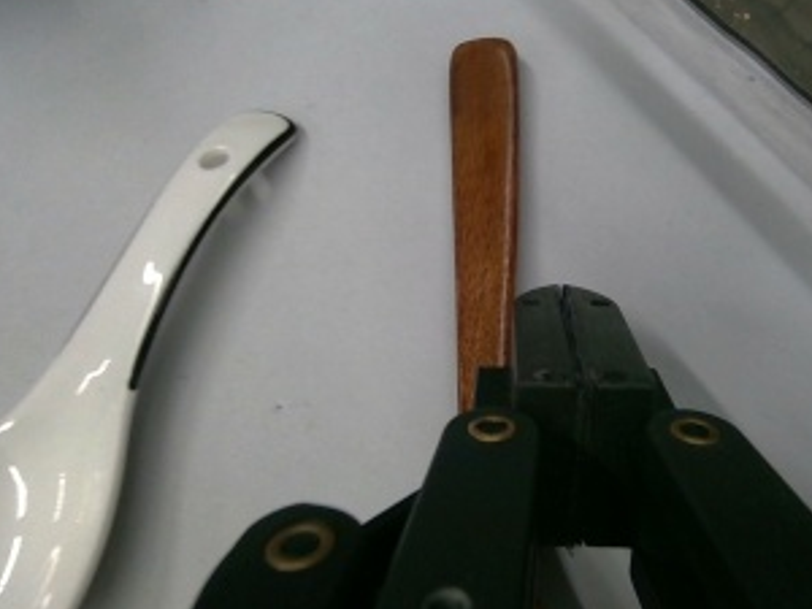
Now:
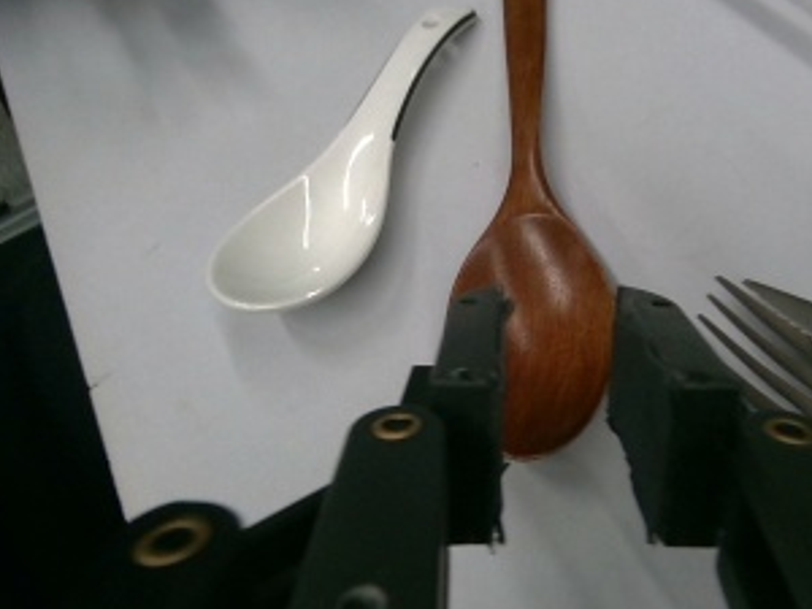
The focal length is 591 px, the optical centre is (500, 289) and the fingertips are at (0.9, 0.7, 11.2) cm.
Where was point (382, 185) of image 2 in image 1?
[109, 466]
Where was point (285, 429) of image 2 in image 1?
out of view
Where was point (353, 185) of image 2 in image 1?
[63, 460]
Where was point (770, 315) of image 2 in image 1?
out of view
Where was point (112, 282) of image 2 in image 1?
out of view
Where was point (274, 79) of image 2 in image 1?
out of view
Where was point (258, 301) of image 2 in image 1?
out of view
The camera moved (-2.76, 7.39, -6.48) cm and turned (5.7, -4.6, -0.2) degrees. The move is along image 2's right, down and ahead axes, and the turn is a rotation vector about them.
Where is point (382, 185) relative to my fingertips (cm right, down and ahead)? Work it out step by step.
In image 1: (109, 466)
Lens distortion: small
With the camera's turn undone = (109, 466) rotated by (-5.7, 4.6, 0.2) degrees = (161, 521)
Parallax in y = 521 - 185 = 336 px
Pixels from centre = 521 - 289 = 232 px
Depth = (focal length × move down - pixels from centre × move ahead) / parallax = (591 × 7.39 - 232 × (-6.48)) / 336 = (4367.49 - (-1503.36)) / 336 = 5870.85 / 336 = 17.5 cm
Right of the camera = (x - centre x) × depth / focal length = (382 - 500) × 17.5 / 591 = -3.5 cm
Down from the camera = (y - centre y) × depth / focal length = (185 - 289) × 17.5 / 591 = -3.1 cm
Offset = (right, down, depth) - fingertips = (-3.5, -3.1, 17.5) - (0.9, 0.7, 11.2) = (-4.4, -3.8, 6.3) cm
Between the fingers? no
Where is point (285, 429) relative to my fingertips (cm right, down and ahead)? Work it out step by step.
In image 1: out of view, so can't triangulate
Depth ≈ 15.4 cm
Right of the camera = (x - centre x) × depth / focal length = (285 - 500) × 15.4 / 591 = -5.6 cm
Down from the camera = (y - centre y) × depth / focal length = (429 - 289) × 15.4 / 591 = 3.6 cm
Offset = (right, down, depth) - fingertips = (-5.6, 3.6, 15.4) - (0.9, 0.7, 11.2) = (-6.5, 2.9, 4.2) cm
Between the fingers? no
